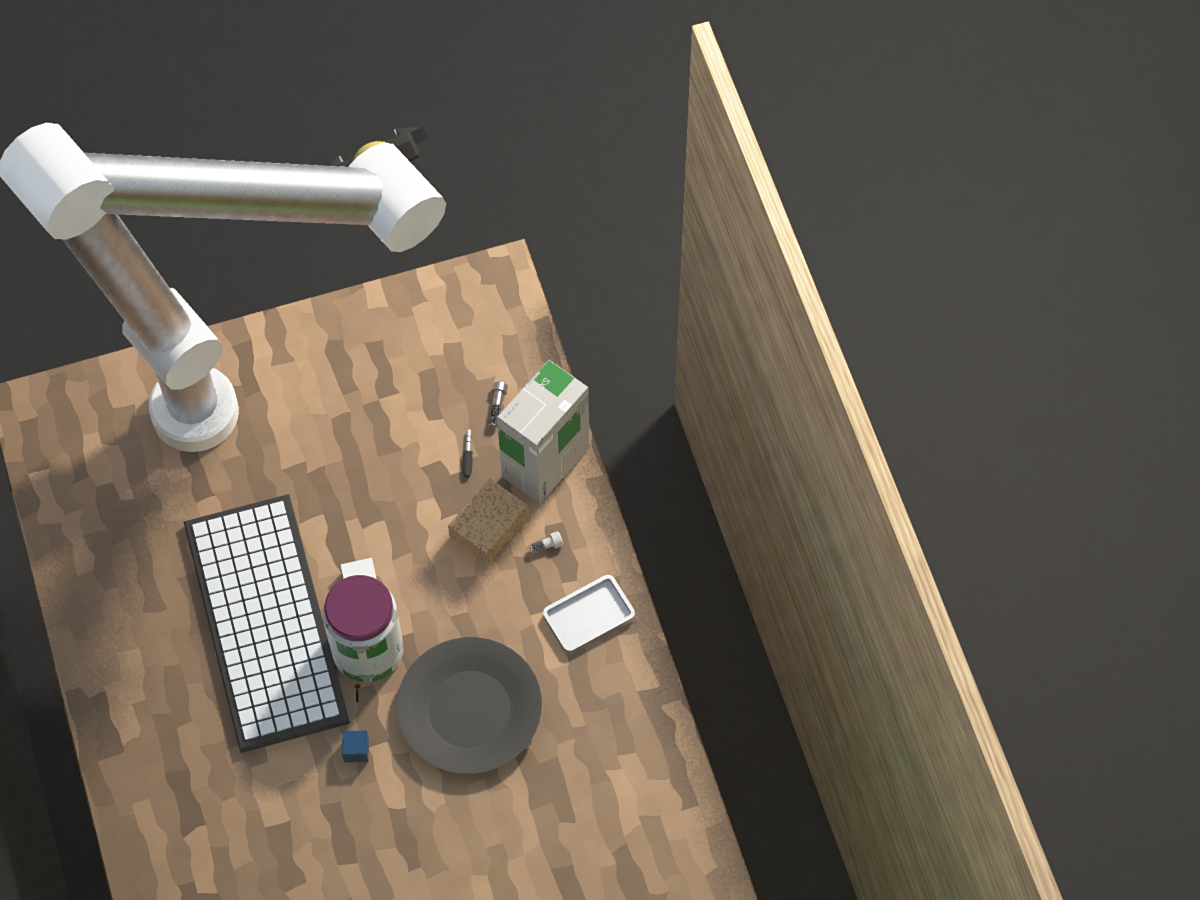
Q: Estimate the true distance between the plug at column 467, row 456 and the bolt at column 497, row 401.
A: Around 0.08 meters.
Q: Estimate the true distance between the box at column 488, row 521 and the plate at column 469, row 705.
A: Around 0.22 meters.
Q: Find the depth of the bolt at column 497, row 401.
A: Around 3.31 meters.
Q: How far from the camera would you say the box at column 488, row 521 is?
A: Around 3.22 meters.
